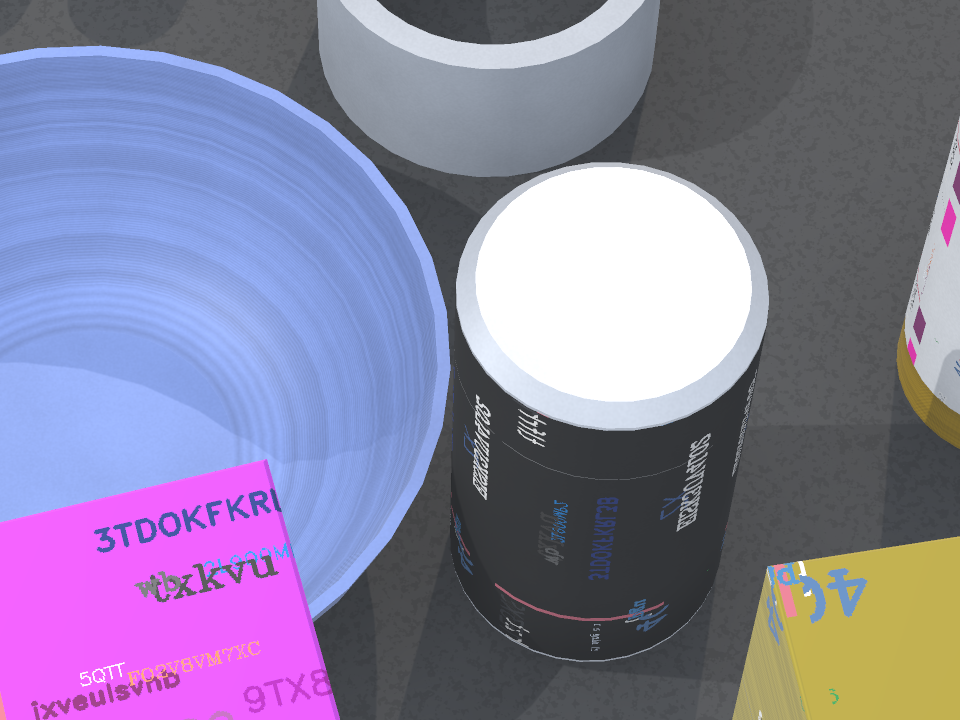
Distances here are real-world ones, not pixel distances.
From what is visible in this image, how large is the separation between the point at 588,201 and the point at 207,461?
147 millimetres

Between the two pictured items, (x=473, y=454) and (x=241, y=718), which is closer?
(x=241, y=718)

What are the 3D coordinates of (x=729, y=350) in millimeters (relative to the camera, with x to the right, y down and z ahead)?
(52, -2, 610)

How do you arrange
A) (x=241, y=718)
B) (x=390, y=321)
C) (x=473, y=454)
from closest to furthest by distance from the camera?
1. (x=241, y=718)
2. (x=473, y=454)
3. (x=390, y=321)

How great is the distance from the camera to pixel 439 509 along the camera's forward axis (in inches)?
28.65

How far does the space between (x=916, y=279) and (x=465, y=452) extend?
0.446ft

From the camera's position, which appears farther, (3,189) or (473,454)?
(3,189)

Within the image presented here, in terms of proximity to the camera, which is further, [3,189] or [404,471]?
[3,189]

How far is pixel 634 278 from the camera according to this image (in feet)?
2.03

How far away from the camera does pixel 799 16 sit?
2.647 ft

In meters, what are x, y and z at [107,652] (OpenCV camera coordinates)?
(-0.060, 0.047, 0.474)

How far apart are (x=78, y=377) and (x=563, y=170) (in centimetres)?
16.5

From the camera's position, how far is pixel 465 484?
2.187 feet

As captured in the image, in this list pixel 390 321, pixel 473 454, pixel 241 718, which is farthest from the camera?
pixel 390 321

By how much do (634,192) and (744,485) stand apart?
0.13m

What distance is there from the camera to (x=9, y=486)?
72.4 centimetres

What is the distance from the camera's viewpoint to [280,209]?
0.74 meters

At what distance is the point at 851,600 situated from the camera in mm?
518

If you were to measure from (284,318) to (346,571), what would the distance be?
0.10 m

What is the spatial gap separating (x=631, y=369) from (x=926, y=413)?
0.507 feet

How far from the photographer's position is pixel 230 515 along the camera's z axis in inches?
19.19

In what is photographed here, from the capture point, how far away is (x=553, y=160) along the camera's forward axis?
2.551ft

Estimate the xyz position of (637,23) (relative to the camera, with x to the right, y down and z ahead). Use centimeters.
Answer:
(4.0, -8.6, 75.3)
